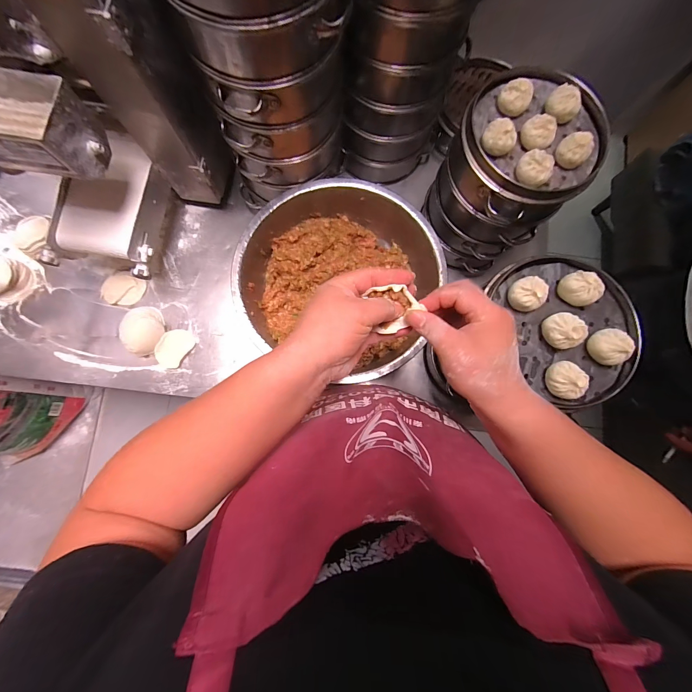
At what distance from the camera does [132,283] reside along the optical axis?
2.091 ft

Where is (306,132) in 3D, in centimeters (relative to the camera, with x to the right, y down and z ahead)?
(-6.0, -32.0, 48.0)

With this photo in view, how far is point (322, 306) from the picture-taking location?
0.273 meters

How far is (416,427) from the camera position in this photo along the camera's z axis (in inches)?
12.67

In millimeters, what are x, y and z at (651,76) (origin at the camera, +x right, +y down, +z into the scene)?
(656, -580, 687)

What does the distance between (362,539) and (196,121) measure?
62.1 centimetres

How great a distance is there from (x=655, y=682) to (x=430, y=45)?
659 mm

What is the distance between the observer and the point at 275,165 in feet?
1.638

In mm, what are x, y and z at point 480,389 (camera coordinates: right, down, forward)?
(114, 37, 271)

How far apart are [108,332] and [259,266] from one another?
332 mm

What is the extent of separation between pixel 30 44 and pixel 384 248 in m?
0.536

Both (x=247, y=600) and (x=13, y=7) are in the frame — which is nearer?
(x=247, y=600)

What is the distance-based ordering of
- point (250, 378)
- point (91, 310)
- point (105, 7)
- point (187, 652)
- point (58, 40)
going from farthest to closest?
point (91, 310) → point (58, 40) → point (105, 7) → point (250, 378) → point (187, 652)

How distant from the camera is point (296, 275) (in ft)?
1.923

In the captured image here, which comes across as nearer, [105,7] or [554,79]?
[105,7]

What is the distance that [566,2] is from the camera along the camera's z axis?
64.5 centimetres

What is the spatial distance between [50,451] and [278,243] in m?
1.484

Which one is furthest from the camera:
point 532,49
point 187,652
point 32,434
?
point 32,434

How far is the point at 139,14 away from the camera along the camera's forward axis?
366mm

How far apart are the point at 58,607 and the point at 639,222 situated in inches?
77.74

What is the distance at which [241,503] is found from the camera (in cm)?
22.8

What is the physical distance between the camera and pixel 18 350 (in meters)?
0.610

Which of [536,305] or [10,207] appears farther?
[10,207]
